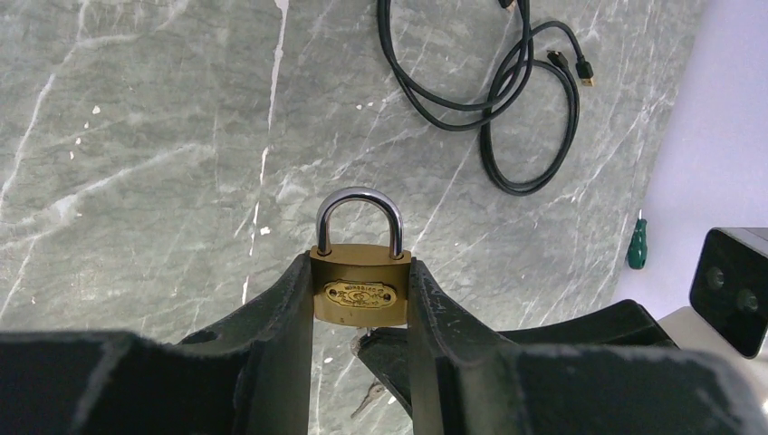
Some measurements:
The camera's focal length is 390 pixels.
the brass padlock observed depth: 0.13 m
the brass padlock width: 0.03 m
